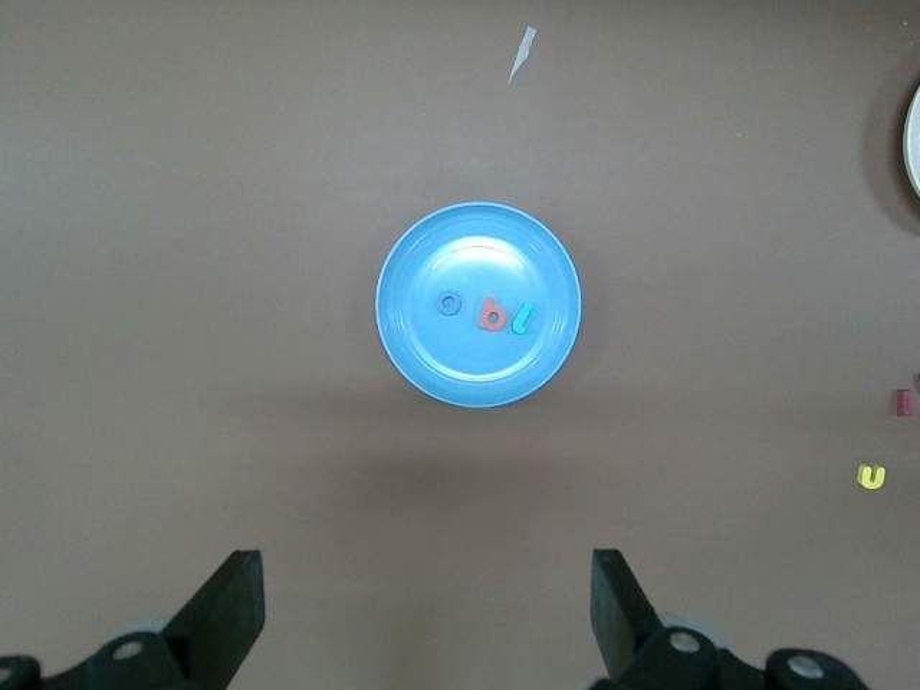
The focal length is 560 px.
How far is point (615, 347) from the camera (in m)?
0.565
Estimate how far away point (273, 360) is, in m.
0.563
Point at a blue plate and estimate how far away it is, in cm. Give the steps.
Location: (477, 288)
Edge pixels: (377, 304), (580, 304)
Apparent size = 580 - 377 = 203 px
True size ≈ 19.5 cm
Distance from the camera = focal length × true size / apparent size = 560 × 19.5 / 203 = 53.8 cm
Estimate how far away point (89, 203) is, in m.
0.541
